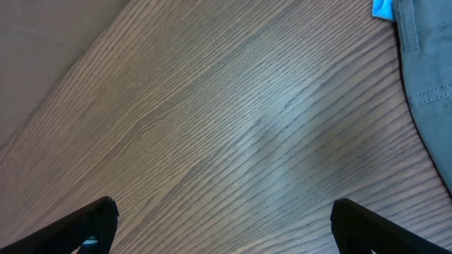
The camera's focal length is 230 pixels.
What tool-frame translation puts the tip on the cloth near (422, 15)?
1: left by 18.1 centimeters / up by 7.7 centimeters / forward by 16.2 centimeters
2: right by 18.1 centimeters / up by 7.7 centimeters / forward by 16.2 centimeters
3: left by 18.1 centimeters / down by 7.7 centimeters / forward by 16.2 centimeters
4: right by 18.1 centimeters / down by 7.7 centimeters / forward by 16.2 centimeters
2: right by 18.1 centimeters / up by 7.7 centimeters / forward by 16.2 centimeters

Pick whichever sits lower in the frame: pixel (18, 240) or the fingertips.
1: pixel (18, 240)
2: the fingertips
1: pixel (18, 240)

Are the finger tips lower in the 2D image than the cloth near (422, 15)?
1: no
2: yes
2: yes

